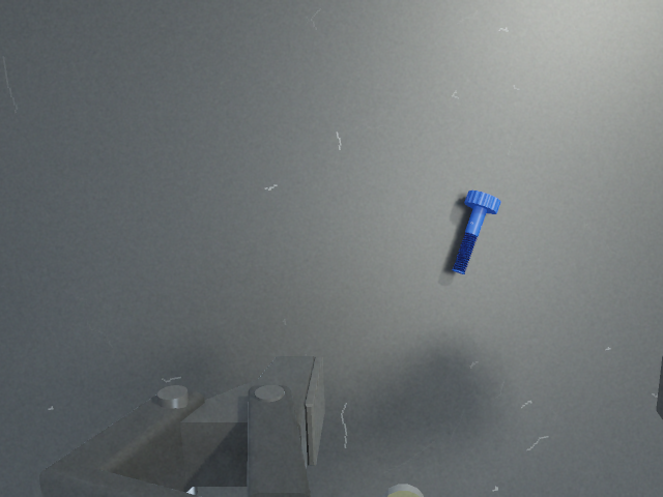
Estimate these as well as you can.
Operator: camera to the point at <469, 491> distance pls
(Unit: cm) A rough figure will do. Leave out the unit.
Robot: 20
Operator: distance from camera to the bolt at <474, 225> (cm)? A rough figure will do. Leave out the unit.
Robot: 19
Operator: What's the camera's distance to the point at <242, 107> (cm)? A rough figure will do. Leave out the unit.
Robot: 20
Operator: Measure how far the point at <469, 491> and the bolt at <474, 225> are from each other. (Unit: cm) A rough figure will do. Leave out the unit.
Robot: 8
Operator: I'm wondering how far the point at <630, 61> is from the point at <242, 107>. (Unit: cm) A rough figure will do. Leave out the unit.
Robot: 12
Operator: What's the depth to the point at <586, 153> (cm)? A rough figure will do. Leave out the unit.
Robot: 21
